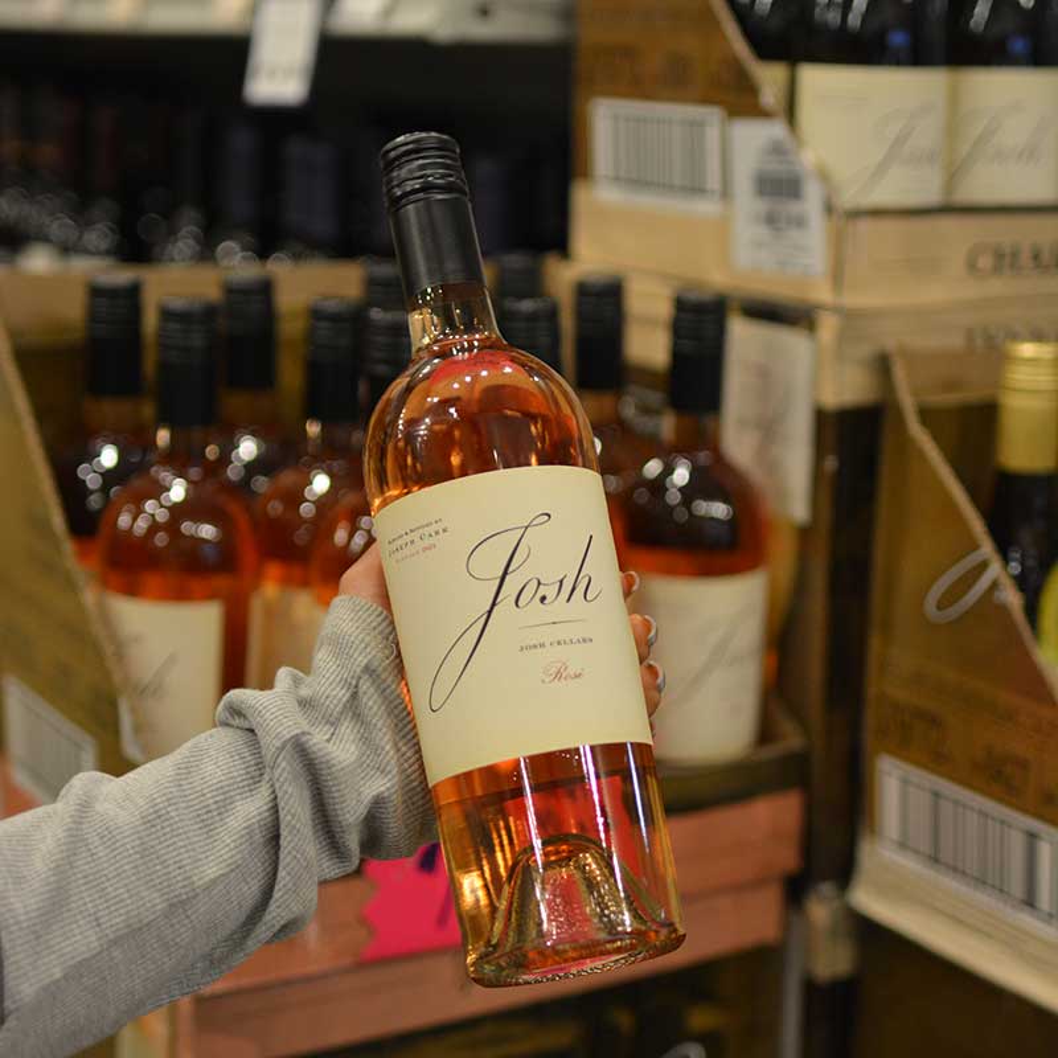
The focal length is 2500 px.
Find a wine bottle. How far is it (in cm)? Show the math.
Location: (509, 622)
Opposite edges: (417, 139), (582, 972)
Size in pixels = √((582 − 417)² + (972 − 139)²) = 849 px
Actual size ≈ 29.4 cm
Depth = focal length × actual size ÷ size in pixels = 2500 × 29.4 ÷ 849 = 86.6 cm
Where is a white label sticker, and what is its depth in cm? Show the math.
Location: (511, 618)
Opposite edges: (482, 475), (537, 753)
Size in pixels = √((537 − 482)² + (753 − 475)²) = 283 px
Actual size ≈ 9.7 cm
Depth = focal length × actual size ÷ size in pixels = 2500 × 9.7 ÷ 283 = 85.7 cm
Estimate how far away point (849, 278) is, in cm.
120.4
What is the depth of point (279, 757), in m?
0.88
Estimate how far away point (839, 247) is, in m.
1.20
